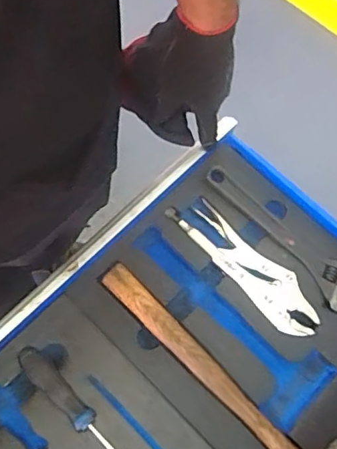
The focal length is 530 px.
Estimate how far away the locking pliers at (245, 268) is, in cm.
65.0
